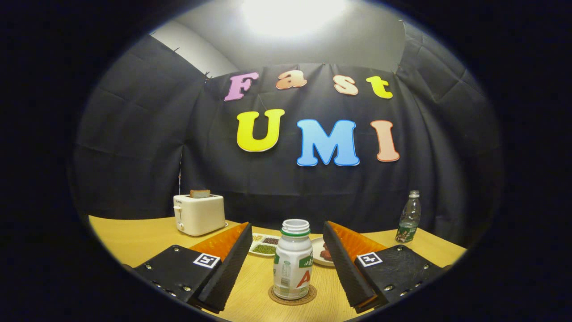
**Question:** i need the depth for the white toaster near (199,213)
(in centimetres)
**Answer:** 42.9

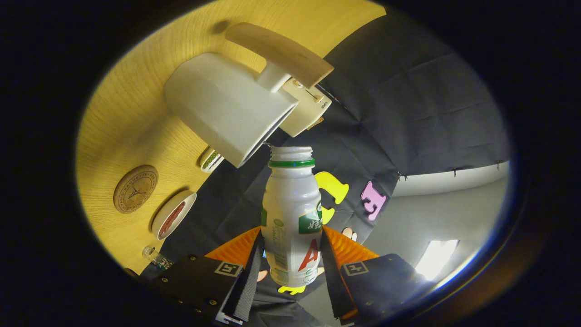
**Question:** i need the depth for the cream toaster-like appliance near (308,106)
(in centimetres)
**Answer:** 39.3

